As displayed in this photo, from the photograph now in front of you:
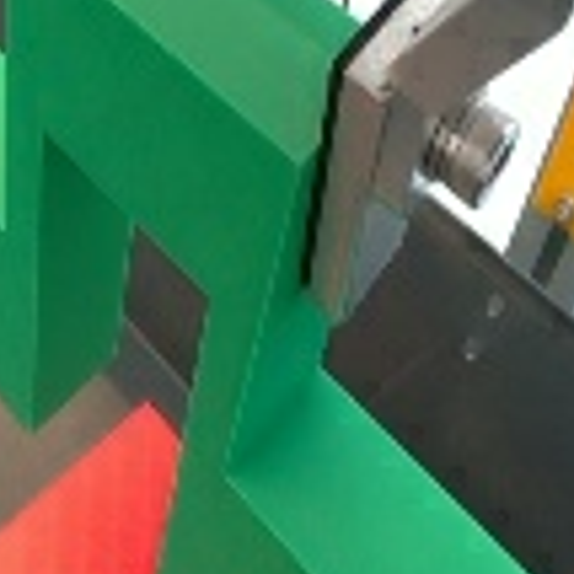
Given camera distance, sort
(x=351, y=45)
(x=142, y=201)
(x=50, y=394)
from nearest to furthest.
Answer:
(x=351, y=45), (x=142, y=201), (x=50, y=394)

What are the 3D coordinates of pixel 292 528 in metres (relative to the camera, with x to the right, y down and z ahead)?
(0.001, 0.032, 0.149)

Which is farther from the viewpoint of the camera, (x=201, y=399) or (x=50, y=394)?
(x=50, y=394)

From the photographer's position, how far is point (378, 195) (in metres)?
0.11

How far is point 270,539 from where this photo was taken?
0.15m

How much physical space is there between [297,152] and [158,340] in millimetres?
397

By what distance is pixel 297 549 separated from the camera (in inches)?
5.78

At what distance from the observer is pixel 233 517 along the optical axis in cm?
15.4

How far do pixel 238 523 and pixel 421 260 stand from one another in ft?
0.87

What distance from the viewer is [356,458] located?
0.16m

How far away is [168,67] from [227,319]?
3.2 centimetres

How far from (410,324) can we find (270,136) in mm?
308

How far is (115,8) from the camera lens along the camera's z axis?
0.408 feet

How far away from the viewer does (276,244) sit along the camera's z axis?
12.1 cm

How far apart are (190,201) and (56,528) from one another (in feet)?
0.86

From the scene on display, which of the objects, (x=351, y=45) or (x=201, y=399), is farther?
(x=201, y=399)

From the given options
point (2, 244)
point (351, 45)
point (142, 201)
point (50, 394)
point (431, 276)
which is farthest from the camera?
point (431, 276)

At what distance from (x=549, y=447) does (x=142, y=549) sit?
0.18 m

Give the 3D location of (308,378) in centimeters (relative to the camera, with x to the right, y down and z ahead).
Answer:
(0.4, 1.3, 16.5)

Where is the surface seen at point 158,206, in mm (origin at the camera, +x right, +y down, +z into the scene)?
(-21, -10, 135)

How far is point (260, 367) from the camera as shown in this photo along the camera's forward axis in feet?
0.46

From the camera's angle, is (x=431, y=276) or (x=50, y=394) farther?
(x=431, y=276)

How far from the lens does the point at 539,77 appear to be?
462mm
